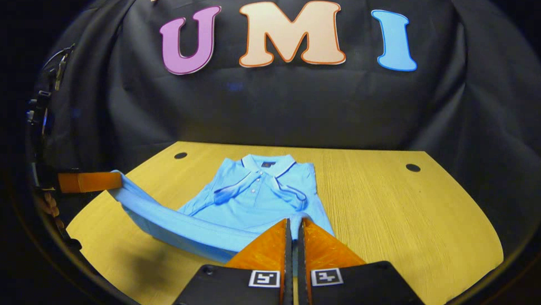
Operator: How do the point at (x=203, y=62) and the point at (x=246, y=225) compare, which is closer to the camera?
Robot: the point at (x=246, y=225)
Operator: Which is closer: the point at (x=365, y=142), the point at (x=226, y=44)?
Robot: the point at (x=226, y=44)
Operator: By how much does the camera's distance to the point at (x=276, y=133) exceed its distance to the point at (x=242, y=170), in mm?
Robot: about 138 millimetres
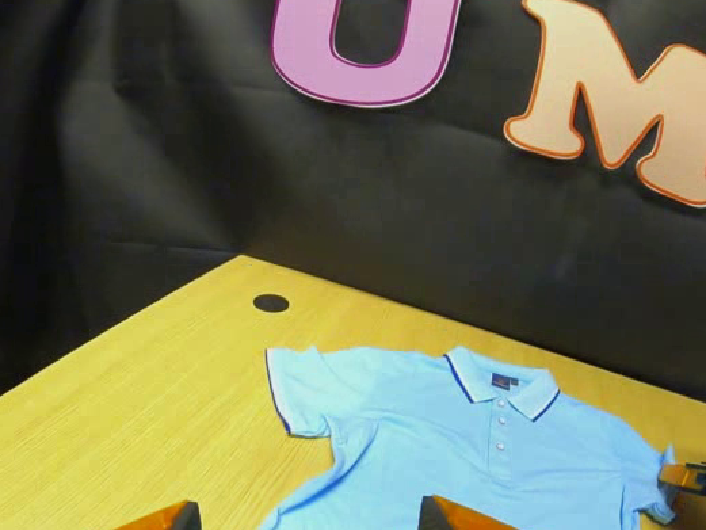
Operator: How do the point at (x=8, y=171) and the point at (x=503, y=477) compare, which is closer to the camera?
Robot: the point at (x=503, y=477)
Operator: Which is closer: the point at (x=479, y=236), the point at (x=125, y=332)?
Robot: the point at (x=125, y=332)
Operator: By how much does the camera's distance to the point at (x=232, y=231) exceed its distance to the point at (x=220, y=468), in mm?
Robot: about 405 millimetres
